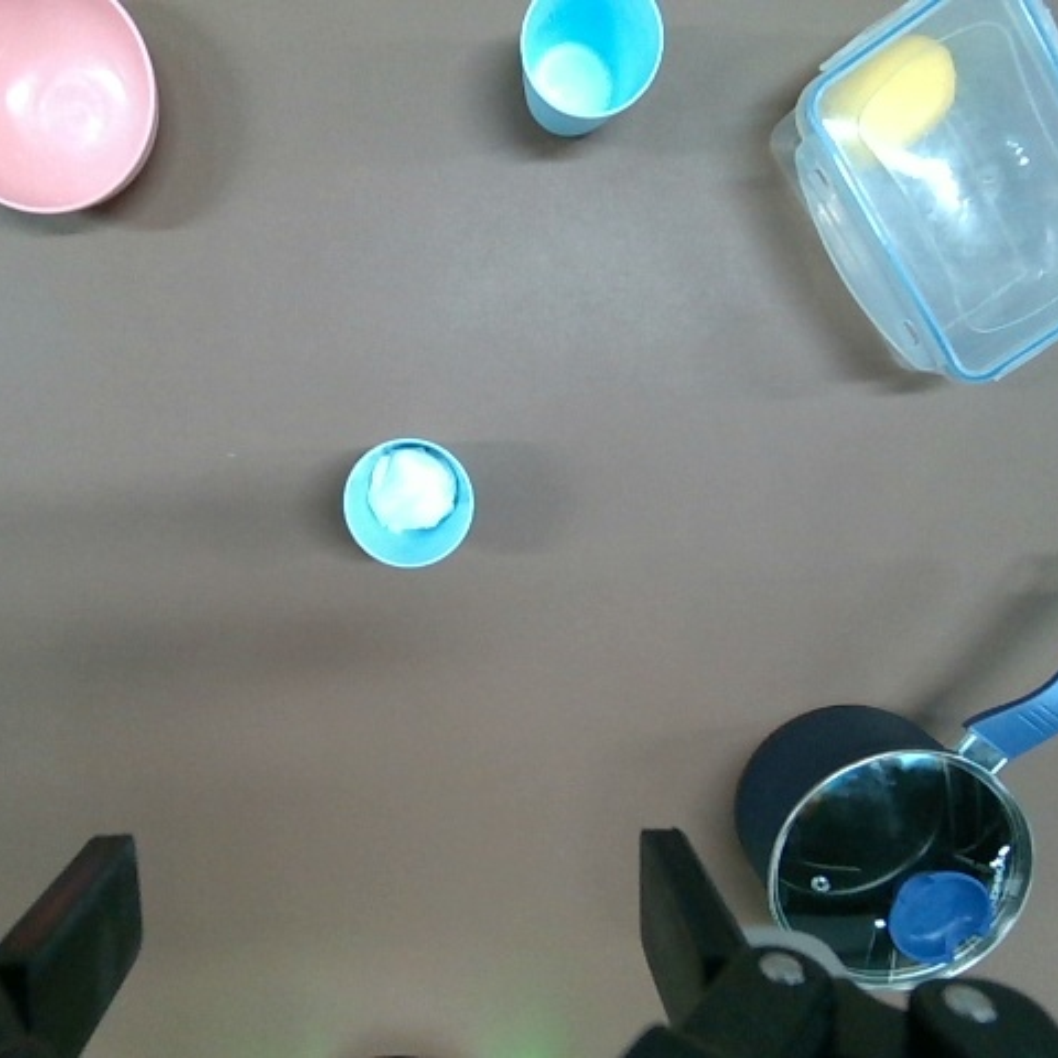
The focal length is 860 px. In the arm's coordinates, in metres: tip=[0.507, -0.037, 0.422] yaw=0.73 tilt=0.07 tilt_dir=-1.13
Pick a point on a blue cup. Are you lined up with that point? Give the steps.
Blue cup: pixel (415, 541)
Where the gripper would land: (439, 506)
Offset right in the picture ≈ -0.015 m
Offset up in the picture ≈ -0.020 m
Picture right, in the arm's axes = (cos(yaw), sin(yaw)) = (cos(0.73), sin(0.73)) = (0.745, 0.667)
Picture up, in the arm's axes = (-sin(yaw), cos(yaw)) = (-0.667, 0.745)
Move = offset right × picture right + offset up × picture up = -0.015 × (0.745, 0.667) + (-0.020) × (-0.667, 0.745) = (0.002, -0.025) m
Target = tip + move = (0.507, -0.037) + (0.002, -0.025) = (0.509, -0.062) m
Distance to move = √(0.002² + (-0.025)²) = 0.025 m
Lined up (within 0.02 m)? 0.025 ≥ 0.02, so no
